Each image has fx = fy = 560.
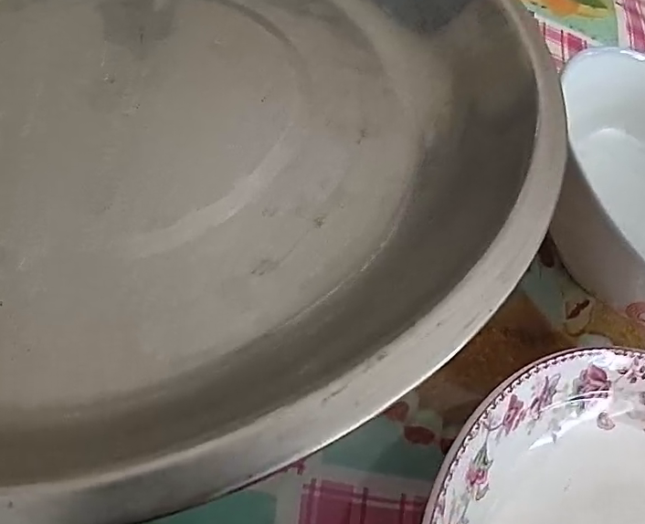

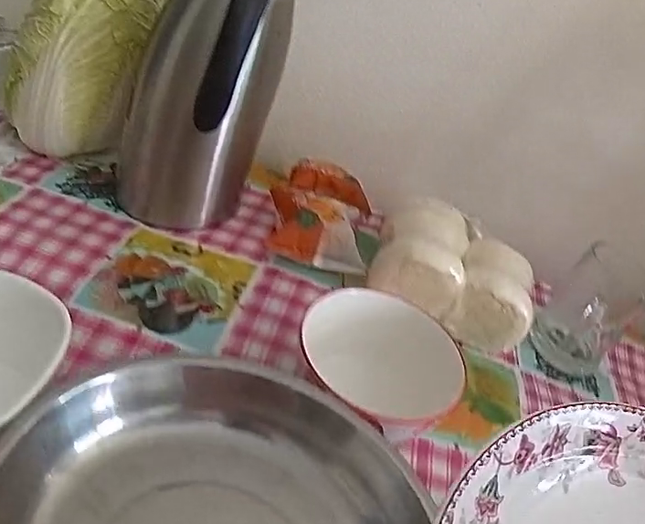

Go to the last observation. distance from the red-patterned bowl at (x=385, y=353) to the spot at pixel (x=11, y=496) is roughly 0.271 m
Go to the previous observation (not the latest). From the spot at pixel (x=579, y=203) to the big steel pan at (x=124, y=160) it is 0.118 m.
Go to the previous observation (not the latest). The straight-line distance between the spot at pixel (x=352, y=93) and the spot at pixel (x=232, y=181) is 0.048 m.
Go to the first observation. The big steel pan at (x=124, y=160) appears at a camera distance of 0.141 m.
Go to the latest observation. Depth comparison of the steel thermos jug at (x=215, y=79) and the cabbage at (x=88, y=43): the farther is the cabbage.
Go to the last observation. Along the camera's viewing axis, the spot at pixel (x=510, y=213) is 0.640 m out.
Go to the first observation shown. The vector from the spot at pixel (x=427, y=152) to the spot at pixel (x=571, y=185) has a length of 0.040 m.
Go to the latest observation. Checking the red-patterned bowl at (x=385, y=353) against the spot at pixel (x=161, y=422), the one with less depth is the spot at pixel (x=161, y=422).
